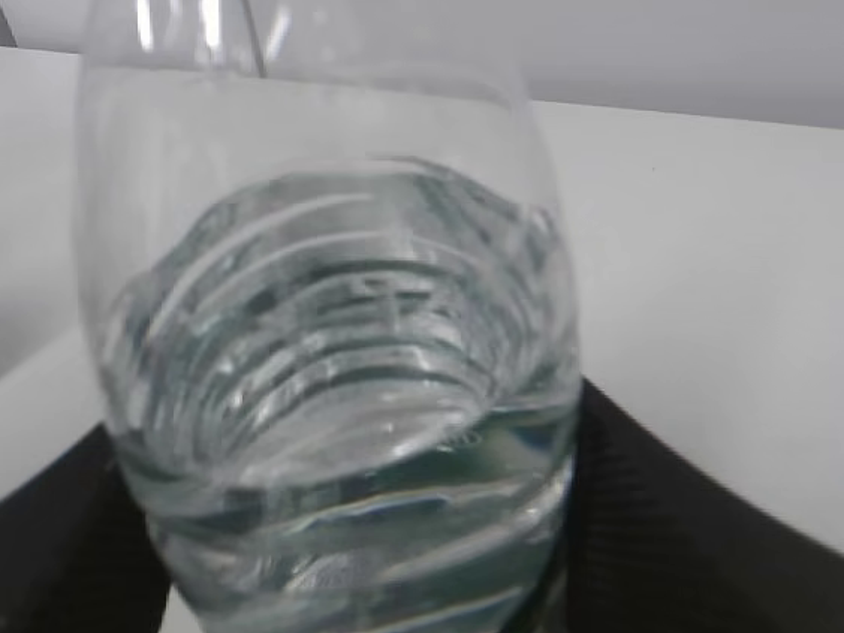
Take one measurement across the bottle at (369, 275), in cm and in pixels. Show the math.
Physical size ≈ 20.0 cm
Endpoints: (80, 275), (570, 275)
Apparent size = 570 − 80 = 490 px
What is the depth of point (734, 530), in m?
0.072
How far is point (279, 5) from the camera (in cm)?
45.2
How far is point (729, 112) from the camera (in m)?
0.343
